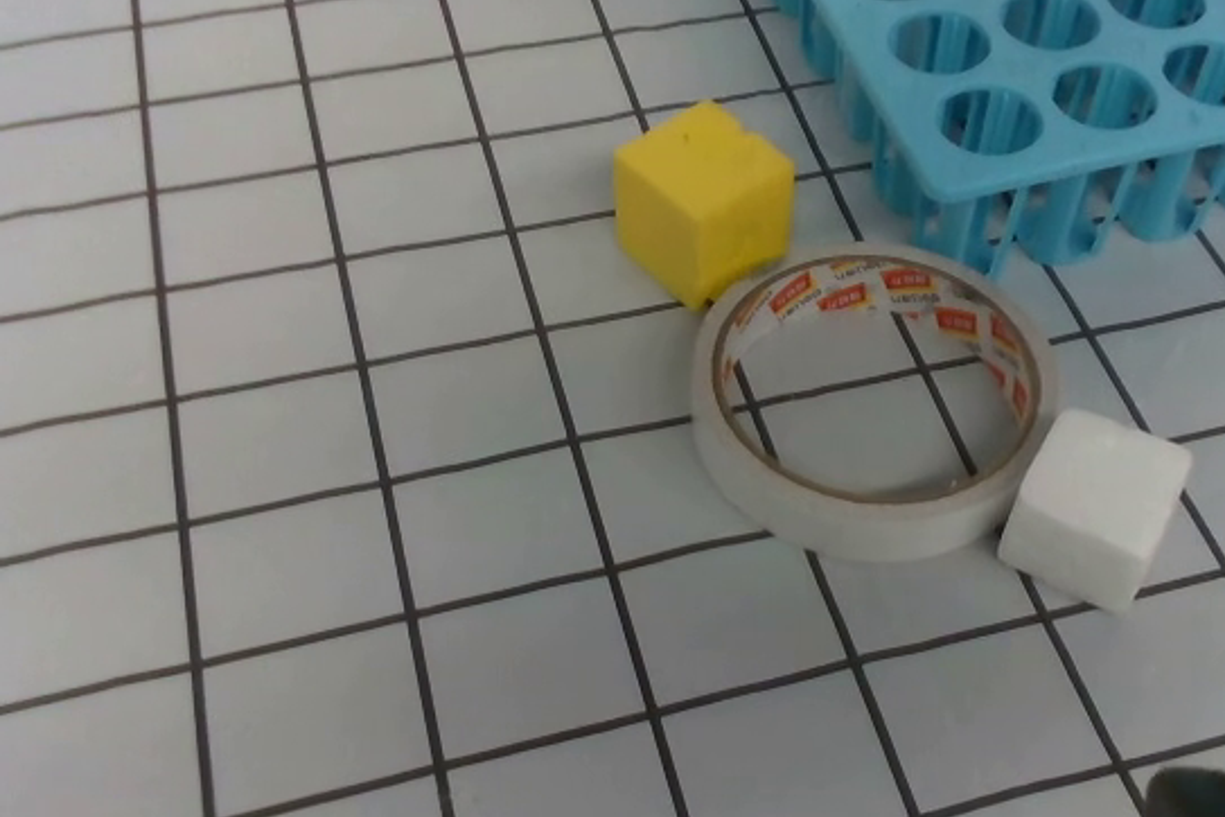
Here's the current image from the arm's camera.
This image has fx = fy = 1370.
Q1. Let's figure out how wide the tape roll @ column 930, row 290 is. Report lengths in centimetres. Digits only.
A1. 9.4

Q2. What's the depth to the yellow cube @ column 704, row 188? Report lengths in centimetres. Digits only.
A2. 37.2

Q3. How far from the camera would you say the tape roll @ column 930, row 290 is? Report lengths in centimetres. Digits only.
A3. 38.8

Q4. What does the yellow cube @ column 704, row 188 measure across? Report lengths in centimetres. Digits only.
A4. 5.3

